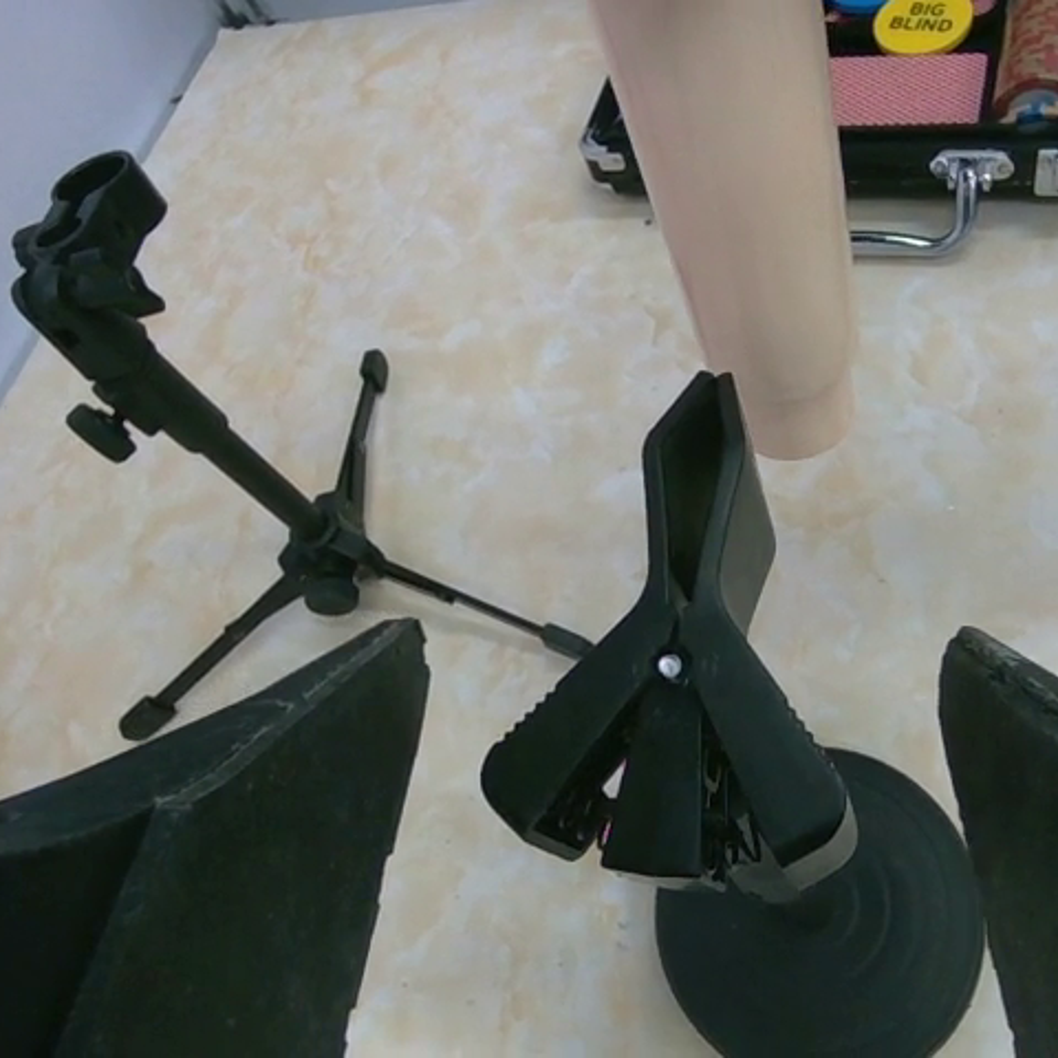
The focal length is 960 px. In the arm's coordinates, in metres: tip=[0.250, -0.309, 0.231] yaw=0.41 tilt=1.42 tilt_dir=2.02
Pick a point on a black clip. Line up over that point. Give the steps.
Black clip: pixel (724, 814)
Going straight down, the gripper lands at: (672, 652)
Gap right in the image ~ 0.008 m
Gap up in the image ~ -0.026 m
Image right, in the arm's axes = (cos(yaw), sin(yaw)) = (cos(0.41), sin(0.41)) = (0.917, 0.399)
Image up, in the arm's axes = (-sin(yaw), cos(yaw)) = (-0.399, 0.917)
Move = gap right * image right + gap up * image up = 0.008 * (0.917, 0.399) + (-0.026) * (-0.399, 0.917) = (0.018, -0.021) m
New position = tip + move = (0.250, -0.309) + (0.018, -0.021) = (0.268, -0.330) m
Length of the move = sqrt(0.018**2 + (-0.021)**2) = 0.028 m
Already lined up (within 0.02 m)? 0.028 >= 0.02, so no
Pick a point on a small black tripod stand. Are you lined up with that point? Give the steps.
Small black tripod stand: pixel (82, 296)
Going straight down, the gripper lands at: (672, 652)
Gap right in the image ~ -0.182 m
Gap up in the image ~ 0.140 m
Image right, in the arm's axes = (cos(yaw), sin(yaw)) = (cos(0.41), sin(0.41)) = (0.917, 0.399)
Image up, in the arm's axes = (-sin(yaw), cos(yaw)) = (-0.399, 0.917)
Move = gap right * image right + gap up * image up = -0.182 * (0.917, 0.399) + 0.140 * (-0.399, 0.917) = (-0.223, 0.056) m
New position = tip + move = (0.250, -0.309) + (-0.223, 0.056) = (0.027, -0.253) m
Length of the move = sqrt((-0.223)**2 + 0.056**2) = 0.230 m
Lined up (within 0.02 m)? 0.230 >= 0.02, so no
